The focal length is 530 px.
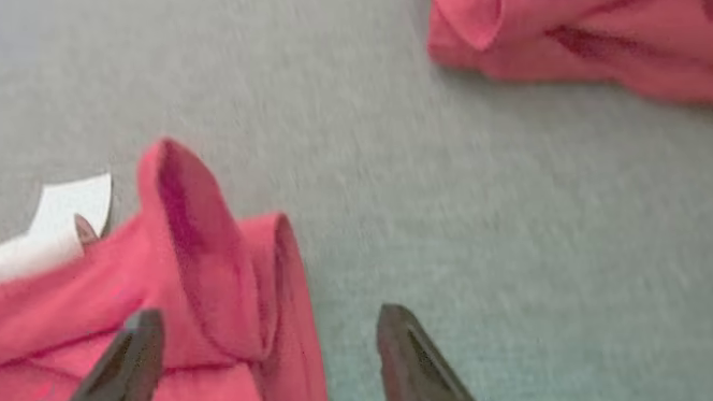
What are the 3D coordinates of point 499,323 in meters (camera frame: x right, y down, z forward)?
(0.038, 0.033, 0.148)

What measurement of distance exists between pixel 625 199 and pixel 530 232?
3.1cm

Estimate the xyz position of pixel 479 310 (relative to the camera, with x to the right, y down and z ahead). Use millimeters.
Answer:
(33, 30, 150)

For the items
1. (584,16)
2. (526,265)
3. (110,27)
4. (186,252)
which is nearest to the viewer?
(186,252)

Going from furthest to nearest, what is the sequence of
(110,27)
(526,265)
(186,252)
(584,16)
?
1. (110,27)
2. (584,16)
3. (526,265)
4. (186,252)

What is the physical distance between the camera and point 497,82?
0.207m

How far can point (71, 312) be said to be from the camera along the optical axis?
129mm

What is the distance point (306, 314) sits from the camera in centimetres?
14.4

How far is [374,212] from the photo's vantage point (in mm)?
170

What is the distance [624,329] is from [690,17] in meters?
0.098

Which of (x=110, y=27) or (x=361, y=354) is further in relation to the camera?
(x=110, y=27)

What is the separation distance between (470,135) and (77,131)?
0.144m

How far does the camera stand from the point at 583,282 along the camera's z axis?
0.156 meters

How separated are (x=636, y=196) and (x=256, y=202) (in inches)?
4.52

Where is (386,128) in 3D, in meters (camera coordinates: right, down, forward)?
(0.009, -0.024, 0.193)

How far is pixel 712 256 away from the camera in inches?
6.37

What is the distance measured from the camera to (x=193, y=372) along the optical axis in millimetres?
126

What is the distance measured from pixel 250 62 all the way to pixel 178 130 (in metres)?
0.045

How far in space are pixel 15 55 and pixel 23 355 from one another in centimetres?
16.9

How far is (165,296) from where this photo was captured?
115 millimetres

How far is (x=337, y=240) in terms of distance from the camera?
0.538 feet

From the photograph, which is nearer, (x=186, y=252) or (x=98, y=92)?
(x=186, y=252)

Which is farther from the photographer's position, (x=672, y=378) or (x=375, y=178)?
(x=375, y=178)
